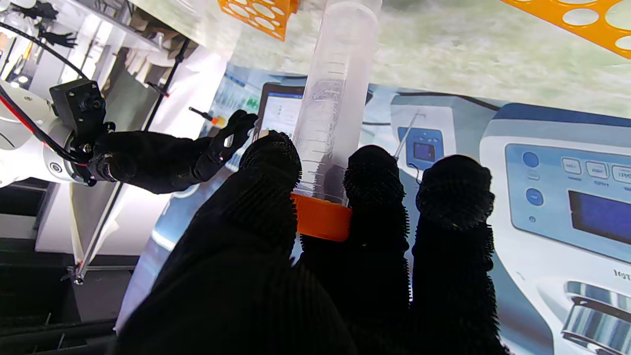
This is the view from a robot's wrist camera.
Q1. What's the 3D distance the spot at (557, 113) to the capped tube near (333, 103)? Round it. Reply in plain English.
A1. Looks like 0.57 m.

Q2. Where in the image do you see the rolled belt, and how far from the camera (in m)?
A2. No rolled belt in view, so I can't say.

